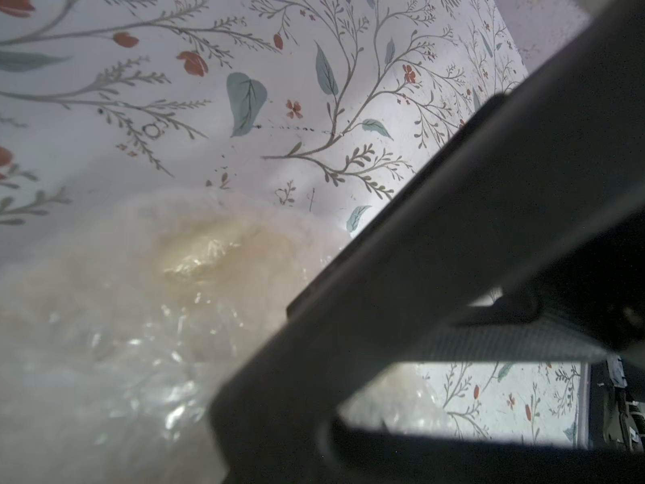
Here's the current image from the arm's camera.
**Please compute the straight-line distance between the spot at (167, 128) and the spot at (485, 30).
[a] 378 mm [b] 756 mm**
a

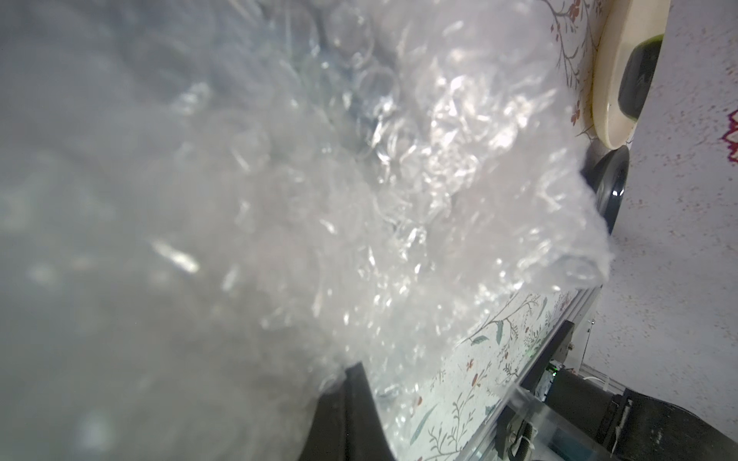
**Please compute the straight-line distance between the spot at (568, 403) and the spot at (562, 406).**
7 mm

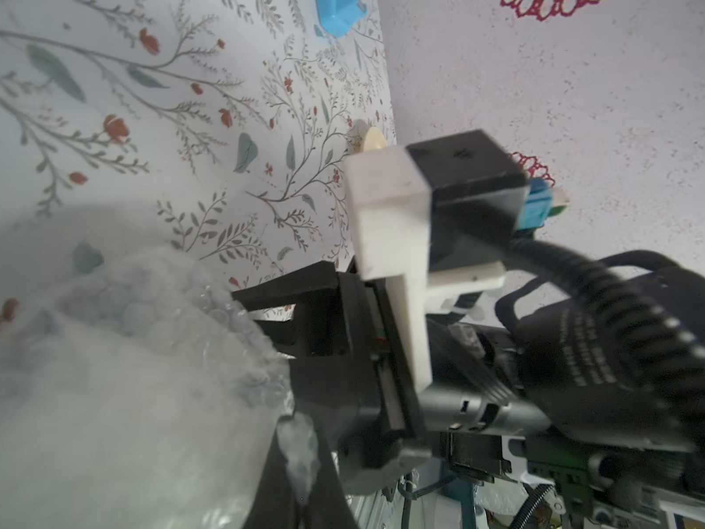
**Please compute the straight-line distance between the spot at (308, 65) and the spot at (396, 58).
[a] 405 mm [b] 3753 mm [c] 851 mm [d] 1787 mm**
a

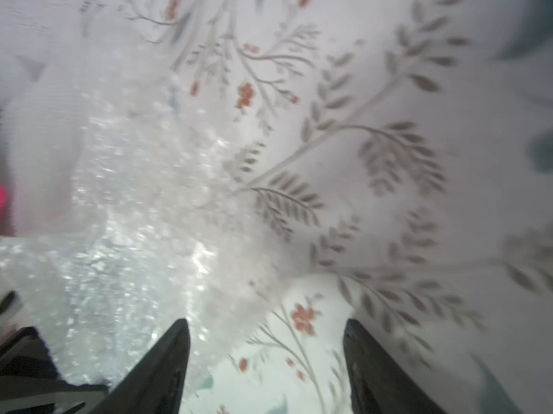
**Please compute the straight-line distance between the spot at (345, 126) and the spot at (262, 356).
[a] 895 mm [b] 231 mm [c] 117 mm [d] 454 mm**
c

